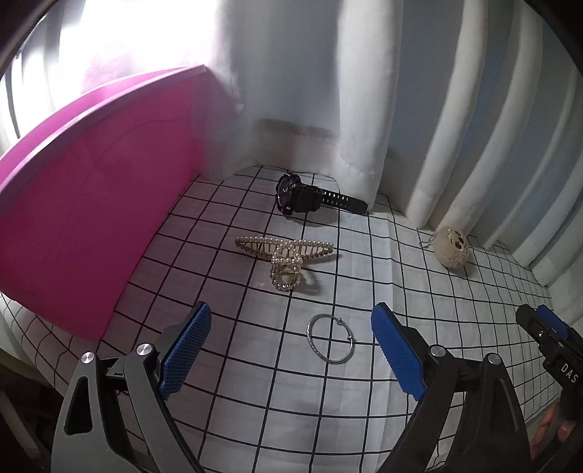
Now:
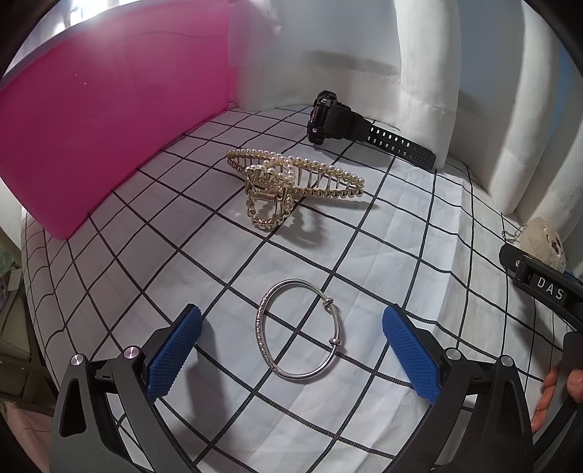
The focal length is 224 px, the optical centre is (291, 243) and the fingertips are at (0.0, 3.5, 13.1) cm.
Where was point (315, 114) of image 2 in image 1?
[287, 196]
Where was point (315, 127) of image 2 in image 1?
[289, 206]
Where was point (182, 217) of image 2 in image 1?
[222, 296]
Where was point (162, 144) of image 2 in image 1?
[156, 228]
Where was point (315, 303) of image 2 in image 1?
[332, 323]
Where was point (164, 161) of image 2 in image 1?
[166, 246]
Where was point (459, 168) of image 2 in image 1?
[382, 203]
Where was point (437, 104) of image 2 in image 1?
[370, 172]
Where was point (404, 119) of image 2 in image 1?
[343, 180]
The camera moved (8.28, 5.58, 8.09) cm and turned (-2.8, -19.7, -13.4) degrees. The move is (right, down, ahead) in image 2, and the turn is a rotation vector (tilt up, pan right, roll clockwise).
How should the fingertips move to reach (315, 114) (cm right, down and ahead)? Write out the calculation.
Same point in image 1: (287, 196)
Lens distortion: too large to triangulate
Depth by eye ≈ 17.6 cm
Right of the camera ≈ 2.1 cm
Down from the camera ≈ -11.7 cm
Offset = (right, down, depth) − fingertips = (2.1, -11.7, 17.6) − (0.0, 3.5, 13.1) = (2.1, -15.2, 4.5) cm
If I closed now, would that point be between the fingertips? no
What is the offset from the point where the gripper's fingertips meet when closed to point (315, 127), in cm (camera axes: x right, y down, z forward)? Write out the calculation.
Same point in image 1: (289, 206)
Lens distortion: too large to triangulate
Depth by eye ≈ 18.3 cm
Right of the camera ≈ 2.2 cm
Down from the camera ≈ -10.5 cm
Offset = (right, down, depth) − fingertips = (2.2, -10.5, 18.3) − (0.0, 3.5, 13.1) = (2.2, -14.0, 5.2) cm
If I closed now, would that point be between the fingertips? no
